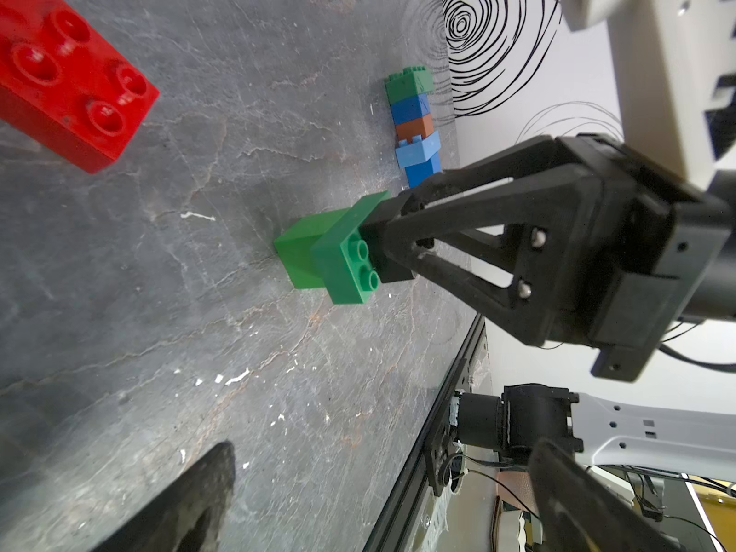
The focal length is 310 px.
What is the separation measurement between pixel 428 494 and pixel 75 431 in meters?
0.343

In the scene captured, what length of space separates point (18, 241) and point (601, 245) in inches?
7.11

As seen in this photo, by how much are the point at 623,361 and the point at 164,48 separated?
215 mm

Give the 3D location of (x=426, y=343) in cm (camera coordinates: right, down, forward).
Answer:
(7.3, 7.8, 37.8)

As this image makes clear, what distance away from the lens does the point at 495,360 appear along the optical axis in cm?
71.2

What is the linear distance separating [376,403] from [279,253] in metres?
0.155

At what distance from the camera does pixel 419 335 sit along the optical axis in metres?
0.357

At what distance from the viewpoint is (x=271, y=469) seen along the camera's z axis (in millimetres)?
168

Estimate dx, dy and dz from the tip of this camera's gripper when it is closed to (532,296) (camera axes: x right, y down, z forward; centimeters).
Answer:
(5.9, -4.4, 2.1)

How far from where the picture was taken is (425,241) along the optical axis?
14.4 cm

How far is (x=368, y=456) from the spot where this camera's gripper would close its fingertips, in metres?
0.179

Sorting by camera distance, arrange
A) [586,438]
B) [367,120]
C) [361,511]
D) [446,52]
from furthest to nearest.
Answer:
[446,52] > [586,438] > [367,120] > [361,511]

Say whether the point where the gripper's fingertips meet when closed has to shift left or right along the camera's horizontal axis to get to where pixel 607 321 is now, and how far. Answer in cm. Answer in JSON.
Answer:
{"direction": "right", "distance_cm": 7.6}

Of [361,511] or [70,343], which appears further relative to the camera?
[361,511]

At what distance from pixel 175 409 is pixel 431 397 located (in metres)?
0.307

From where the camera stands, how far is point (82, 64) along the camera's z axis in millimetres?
96

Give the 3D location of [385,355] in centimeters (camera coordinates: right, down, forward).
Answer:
(1.7, 6.9, 28.4)

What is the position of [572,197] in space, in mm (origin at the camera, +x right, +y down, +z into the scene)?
(64, -23, 94)

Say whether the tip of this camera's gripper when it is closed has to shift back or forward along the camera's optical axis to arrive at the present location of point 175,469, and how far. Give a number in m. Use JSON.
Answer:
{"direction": "forward", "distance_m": 0.033}

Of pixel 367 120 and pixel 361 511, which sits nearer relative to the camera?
pixel 361 511

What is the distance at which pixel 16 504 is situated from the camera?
92 millimetres

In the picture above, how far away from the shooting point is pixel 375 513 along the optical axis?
0.255 metres

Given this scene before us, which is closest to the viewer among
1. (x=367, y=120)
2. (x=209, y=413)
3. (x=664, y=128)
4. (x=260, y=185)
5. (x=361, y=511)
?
(x=664, y=128)

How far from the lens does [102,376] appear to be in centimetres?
11.0

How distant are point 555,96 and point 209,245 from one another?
63.0 cm

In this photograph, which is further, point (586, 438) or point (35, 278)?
point (586, 438)

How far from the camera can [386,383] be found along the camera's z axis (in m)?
0.285
